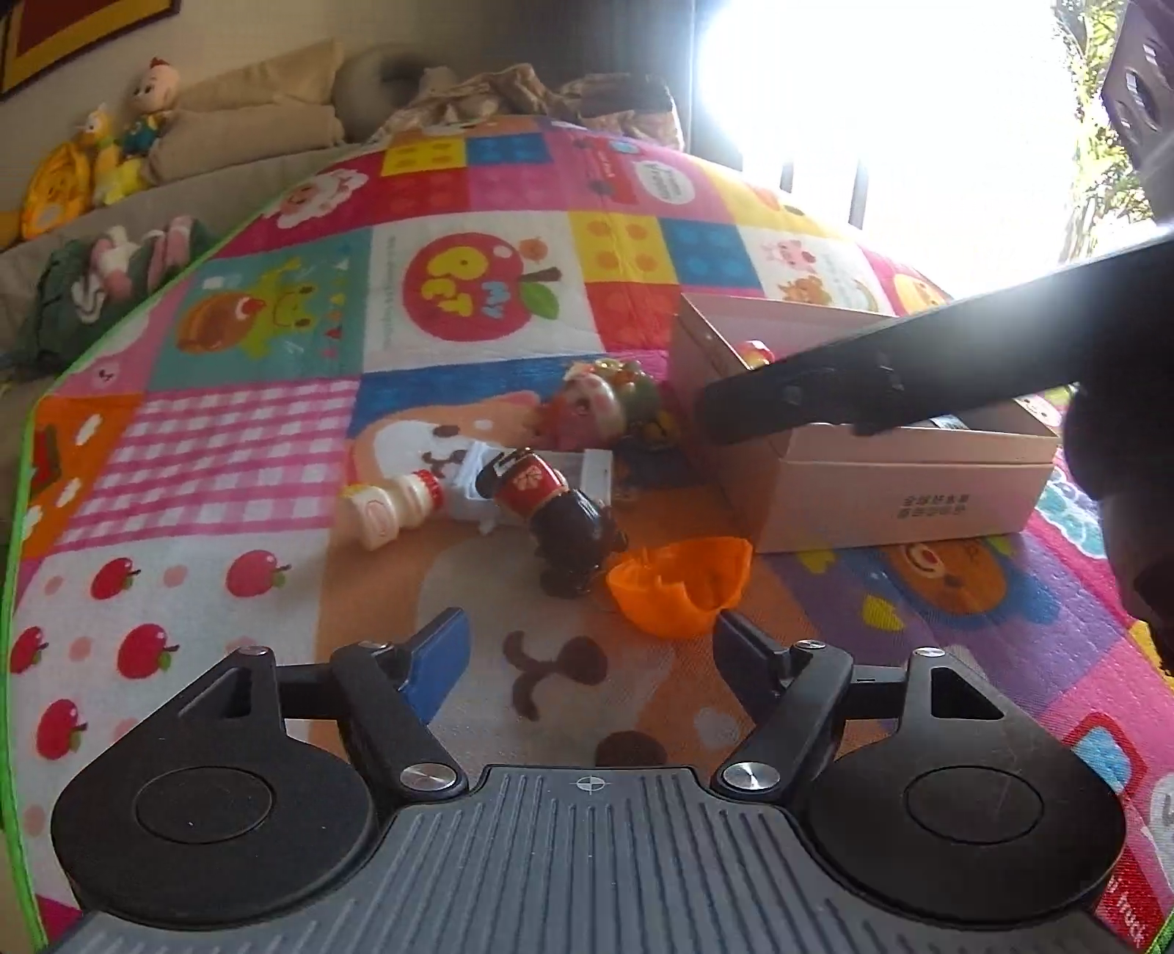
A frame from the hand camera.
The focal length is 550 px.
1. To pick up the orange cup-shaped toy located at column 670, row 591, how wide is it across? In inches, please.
About 2.0 inches.
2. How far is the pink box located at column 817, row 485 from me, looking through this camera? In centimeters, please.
About 22.4 centimeters.
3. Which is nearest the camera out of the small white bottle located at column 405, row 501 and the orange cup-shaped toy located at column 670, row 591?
The orange cup-shaped toy.
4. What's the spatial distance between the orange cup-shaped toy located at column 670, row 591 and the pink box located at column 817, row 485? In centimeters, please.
About 8.6 centimeters.
